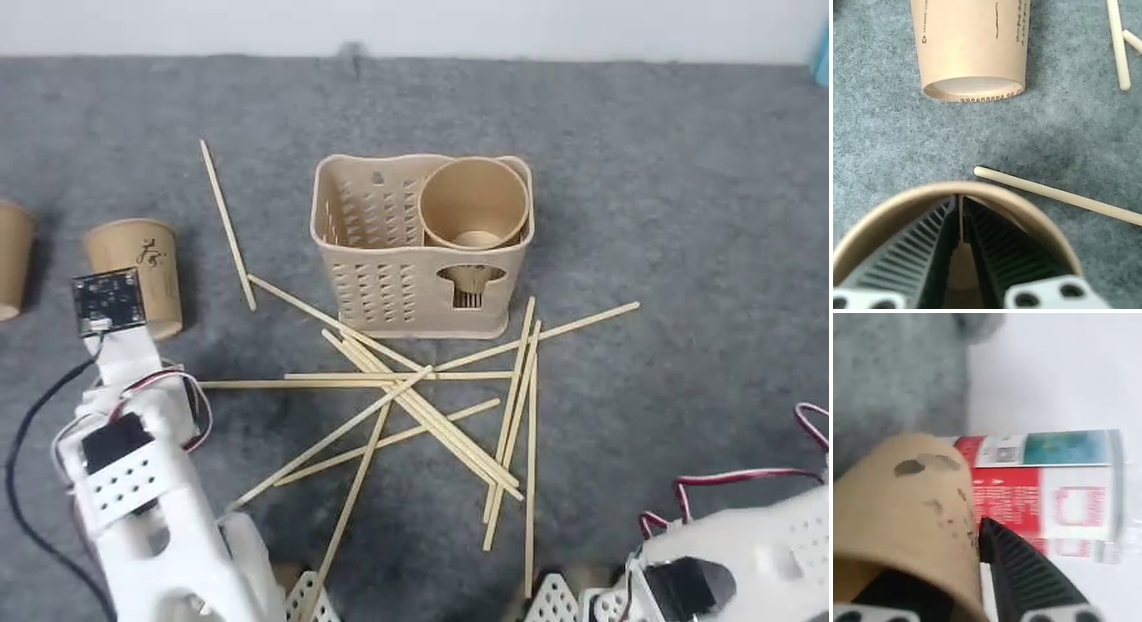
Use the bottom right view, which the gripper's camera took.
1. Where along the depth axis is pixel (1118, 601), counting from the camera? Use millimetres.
282 mm
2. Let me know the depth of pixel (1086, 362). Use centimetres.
26.5 cm
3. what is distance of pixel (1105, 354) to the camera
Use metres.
0.262 m
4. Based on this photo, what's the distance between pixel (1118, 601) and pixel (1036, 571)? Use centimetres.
24.2 cm
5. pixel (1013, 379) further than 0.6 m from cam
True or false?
False
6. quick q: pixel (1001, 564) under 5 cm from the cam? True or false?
False
